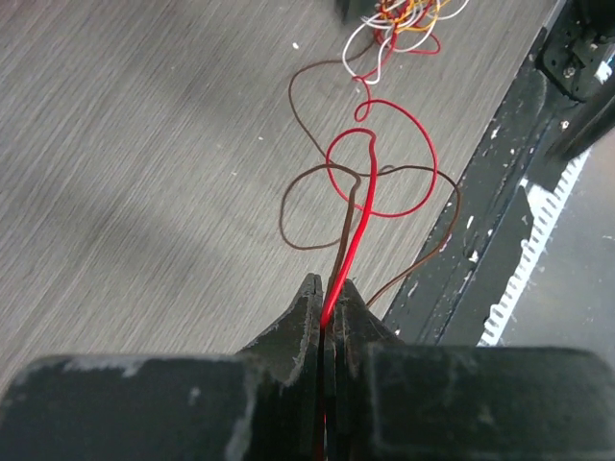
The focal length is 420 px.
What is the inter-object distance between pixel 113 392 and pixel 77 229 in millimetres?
293

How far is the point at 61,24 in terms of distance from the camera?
0.284 m

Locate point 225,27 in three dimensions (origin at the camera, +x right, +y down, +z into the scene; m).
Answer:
(-0.061, -0.153, 0.317)

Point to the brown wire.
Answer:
[314,206]

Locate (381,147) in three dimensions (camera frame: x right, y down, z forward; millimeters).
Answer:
(65, -73, 360)

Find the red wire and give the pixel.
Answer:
(374, 182)

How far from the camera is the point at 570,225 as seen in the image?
0.432 metres

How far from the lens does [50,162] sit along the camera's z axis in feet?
0.932

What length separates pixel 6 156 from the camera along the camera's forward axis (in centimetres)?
27.7

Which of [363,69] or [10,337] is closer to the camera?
[10,337]

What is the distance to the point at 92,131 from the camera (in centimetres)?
29.1

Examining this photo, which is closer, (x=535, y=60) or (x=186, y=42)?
(x=186, y=42)

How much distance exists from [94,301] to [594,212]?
49.8 cm

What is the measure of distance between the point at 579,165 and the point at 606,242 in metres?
0.098

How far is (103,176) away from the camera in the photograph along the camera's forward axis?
0.294 meters

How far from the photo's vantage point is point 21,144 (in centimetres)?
27.9

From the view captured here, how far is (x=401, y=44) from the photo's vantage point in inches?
14.32
